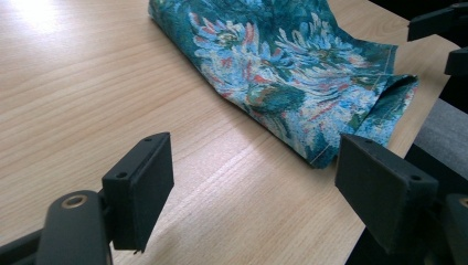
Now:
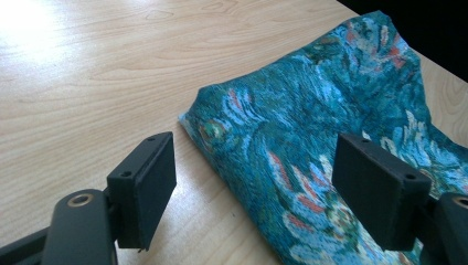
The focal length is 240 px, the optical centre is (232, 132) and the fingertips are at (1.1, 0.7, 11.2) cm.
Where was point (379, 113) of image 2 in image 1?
[290, 14]
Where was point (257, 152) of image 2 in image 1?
[184, 11]
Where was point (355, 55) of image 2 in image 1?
out of view
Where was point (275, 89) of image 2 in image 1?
out of view
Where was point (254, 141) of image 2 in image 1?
[182, 6]
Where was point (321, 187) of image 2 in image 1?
[220, 28]
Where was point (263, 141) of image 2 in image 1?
[188, 7]
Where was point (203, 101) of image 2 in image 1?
out of view
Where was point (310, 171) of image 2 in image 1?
[215, 22]
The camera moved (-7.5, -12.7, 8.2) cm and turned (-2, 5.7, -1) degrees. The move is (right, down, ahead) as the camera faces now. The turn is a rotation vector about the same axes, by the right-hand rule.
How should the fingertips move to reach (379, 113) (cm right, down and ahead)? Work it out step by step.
Same point in image 1: (290, 14)
Lens distortion: small
Without the rotation = (290, 14) rotated by (2, -5.7, 1) degrees = (268, 7)
Shift in x = 268 - 379 = -111 px
Pixels from centre = 268 - 232 = 36 px
Depth = (focal length * move right - pixels from centre * move ahead) / shift = (240 * (-7.5) - 36 * 8.2) / (-111) = (-1800 - 295.2) / (-111) = -2095.2 / (-111) = 18.9 cm
Right of the camera = (x - centre x) * depth / focal length = (379 - 232) * 18.9 / 240 = 11.6 cm
Down from the camera = (y - centre y) * depth / focal length = (113 - 132) * 18.9 / 240 = -1.5 cm
From the fingertips = (right, down, depth) - fingertips = (11.6, -1.5, 18.9) - (1.1, 0.7, 11.2) = (10.5, -2.2, 7.7) cm
If I closed now, would that point be between the fingertips? no
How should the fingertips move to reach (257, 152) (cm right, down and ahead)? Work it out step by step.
Same point in image 1: (184, 11)
Lens distortion: small
Without the rotation = (184, 11) rotated by (2, -5.7, 1) degrees = (160, -4)
Shift in y = -4 - 152 = -156 px
Pixels from centre = -4 - 132 = -136 px
Depth = (focal length * move down - pixels from centre * move ahead) / shift = (240 * (-12.7) - (-136) * 8.2) / (-156) = (-3048 - (-1115.2)) / (-156) = -1932.8 / (-156) = 12.4 cm
Right of the camera = (x - centre x) * depth / focal length = (257 - 232) * 12.4 / 240 = 1.3 cm
Down from the camera = (y - centre y) * depth / focal length = (152 - 132) * 12.4 / 240 = 1.0 cm
From the fingertips = (right, down, depth) - fingertips = (1.3, 1.0, 12.4) - (1.1, 0.7, 11.2) = (0.2, 0.3, 1.2) cm
If I closed now, would that point be between the fingertips? maybe
